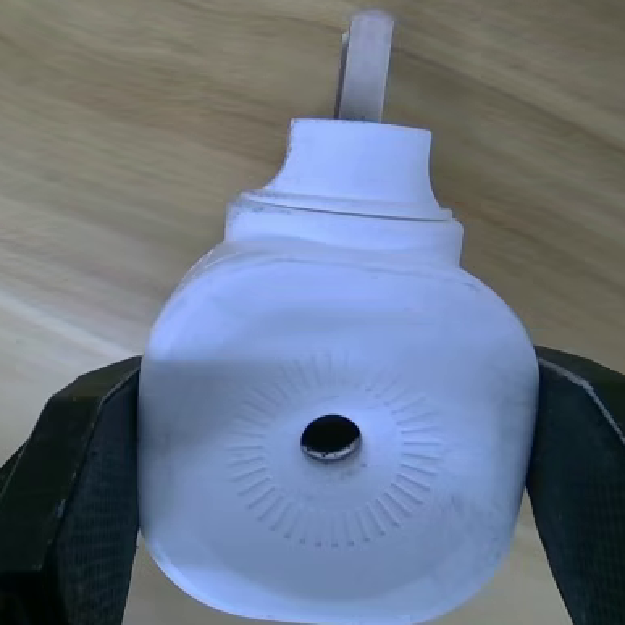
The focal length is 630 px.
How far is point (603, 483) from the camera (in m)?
0.072
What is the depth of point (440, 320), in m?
0.083
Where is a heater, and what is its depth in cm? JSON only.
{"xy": [330, 443], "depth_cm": 9.0}
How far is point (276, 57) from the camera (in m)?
0.120
